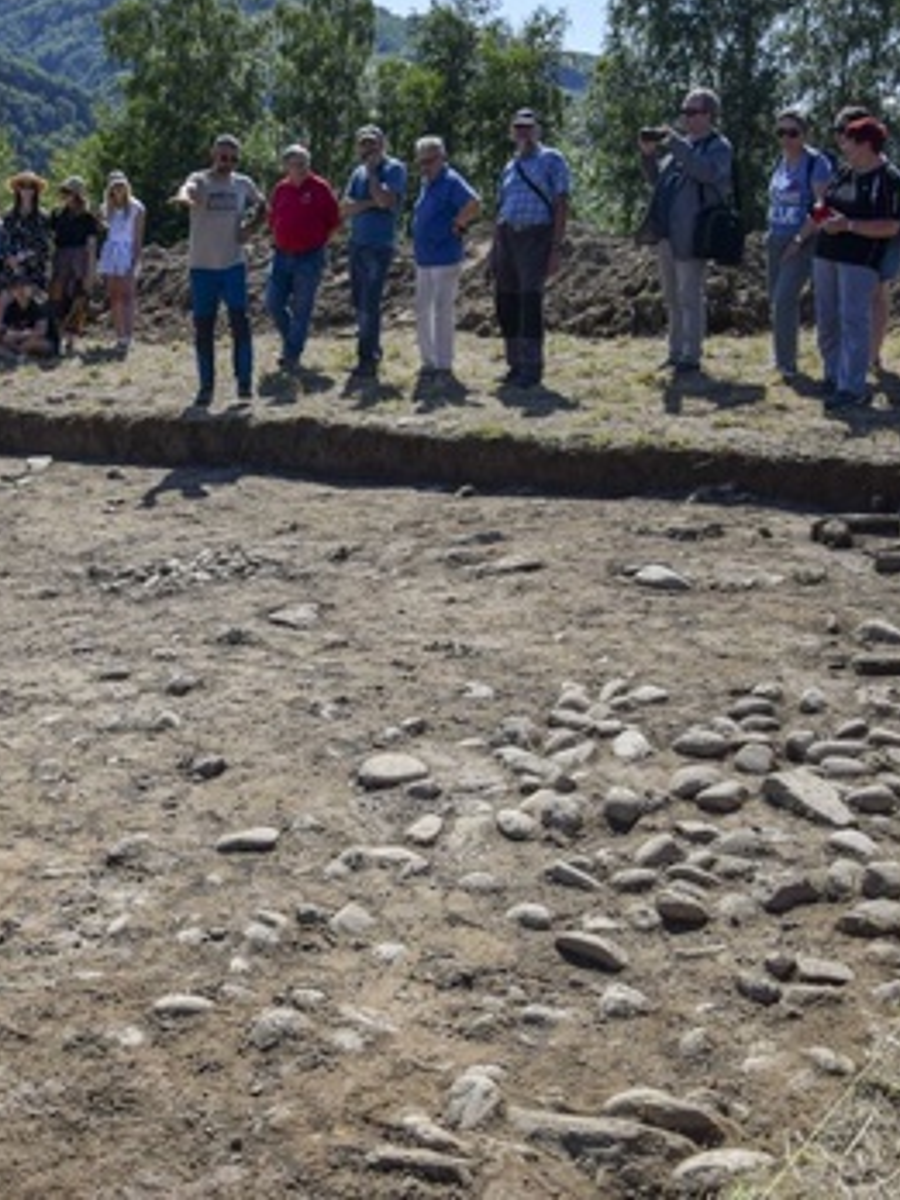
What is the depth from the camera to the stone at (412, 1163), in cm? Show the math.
Opposite edges: (365, 1154), (473, 1177)
Real size across the view ≈ 22.4 cm
Size in pixels = √((473 − 365)² + (1177 − 1154)²) = 110 px
Focal length ≈ 1610 px
Depth = focal length × real size / size in pixels = 1610 × 22.4 / 110 = 327.9 cm
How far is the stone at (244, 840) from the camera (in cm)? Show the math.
Opposite edges: (216, 841), (281, 839)
Real size across the view ≈ 19.6 cm
Size in pixels = √((281 − 216)² + (841 − 839)²) = 65 px
Depth = focal length × real size / size in pixels = 1610 × 19.6 / 65 = 485.5 cm
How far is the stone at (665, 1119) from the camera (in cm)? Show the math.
Opposite edges: (611, 1095), (728, 1134)
Real size across the view ≈ 25.9 cm
Size in pixels = √((728 − 611)² + (1134 − 1095)²) = 123 px
Depth = focal length × real size / size in pixels = 1610 × 25.9 / 123 = 339.0 cm
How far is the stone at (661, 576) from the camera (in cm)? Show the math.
Opposite edges: (631, 576), (692, 582)
Real size across the view ≈ 28.1 cm
Size in pixels = √((692 − 631)² + (582 − 576)²) = 61 px
Depth = focal length × real size / size in pixels = 1610 × 28.1 / 61 = 741.7 cm
